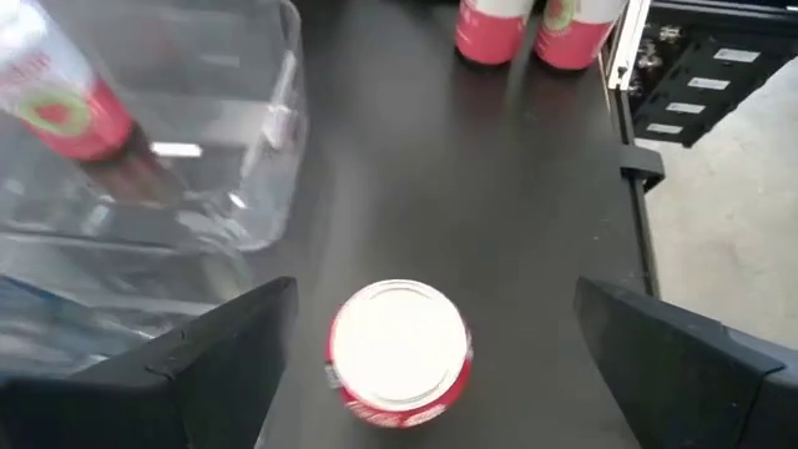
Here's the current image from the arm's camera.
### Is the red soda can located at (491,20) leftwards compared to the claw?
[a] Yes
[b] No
[b]

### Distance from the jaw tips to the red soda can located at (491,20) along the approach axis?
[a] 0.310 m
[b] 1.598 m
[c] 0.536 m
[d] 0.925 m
[a]

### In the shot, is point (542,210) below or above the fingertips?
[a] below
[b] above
[b]

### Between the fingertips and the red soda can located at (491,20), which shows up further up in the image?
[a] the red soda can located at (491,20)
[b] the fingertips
[a]

